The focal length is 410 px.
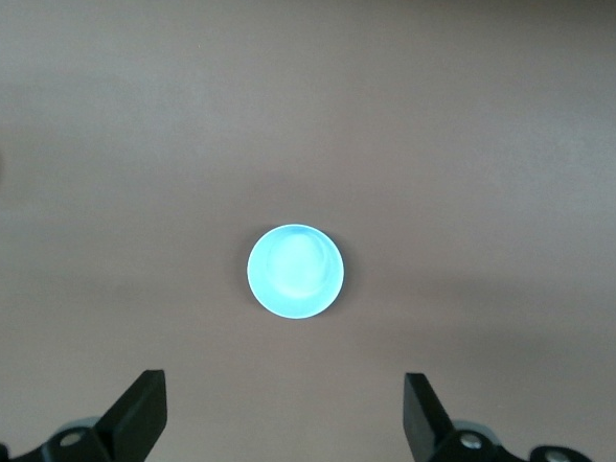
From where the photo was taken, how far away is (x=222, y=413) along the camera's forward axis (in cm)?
57.7

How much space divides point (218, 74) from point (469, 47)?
0.321 m

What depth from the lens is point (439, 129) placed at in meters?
0.517

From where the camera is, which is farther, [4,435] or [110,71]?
[4,435]

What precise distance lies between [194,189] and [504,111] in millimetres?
416

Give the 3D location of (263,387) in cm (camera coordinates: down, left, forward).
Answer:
(22.1, 6.3, 56.9)

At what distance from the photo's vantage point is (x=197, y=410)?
0.578m

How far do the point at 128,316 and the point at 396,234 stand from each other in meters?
0.390

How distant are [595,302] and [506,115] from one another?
27.8 centimetres

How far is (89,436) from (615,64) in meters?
0.644

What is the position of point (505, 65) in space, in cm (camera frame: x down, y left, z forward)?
(-20.9, -24.9, 50.3)

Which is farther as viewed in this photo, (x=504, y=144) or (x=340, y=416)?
(x=340, y=416)

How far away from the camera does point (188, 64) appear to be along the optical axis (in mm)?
528

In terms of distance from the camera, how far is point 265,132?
1.744 feet

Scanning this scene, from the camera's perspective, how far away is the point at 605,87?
49.9 centimetres

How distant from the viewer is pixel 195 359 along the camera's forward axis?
1.873ft

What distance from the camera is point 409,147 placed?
52.2cm

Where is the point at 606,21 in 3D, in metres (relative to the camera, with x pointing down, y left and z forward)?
(-0.258, -0.367, 0.491)

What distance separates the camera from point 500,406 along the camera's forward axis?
1.807 feet

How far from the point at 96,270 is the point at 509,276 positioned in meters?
0.565

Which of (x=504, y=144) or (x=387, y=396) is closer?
(x=504, y=144)
